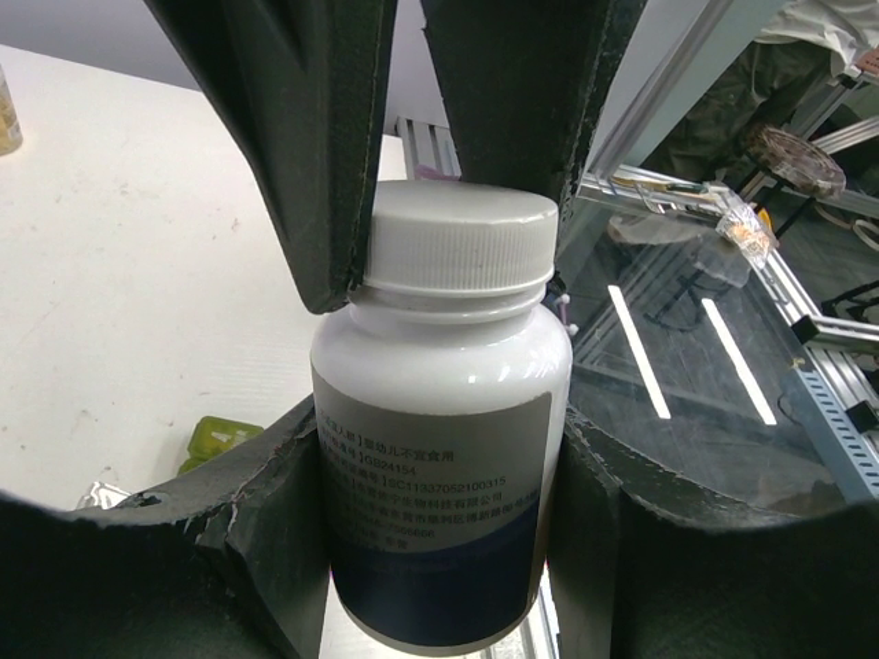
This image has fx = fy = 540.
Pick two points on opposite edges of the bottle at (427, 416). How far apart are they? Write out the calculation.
True size ≈ 4.6 cm
Edges: (315, 402), (562, 434)
Size in pixels = sqrt((562 - 315)^2 + (434 - 402)^2) = 249 px
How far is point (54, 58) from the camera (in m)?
0.53
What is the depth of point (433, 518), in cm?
9.5
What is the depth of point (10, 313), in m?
0.36
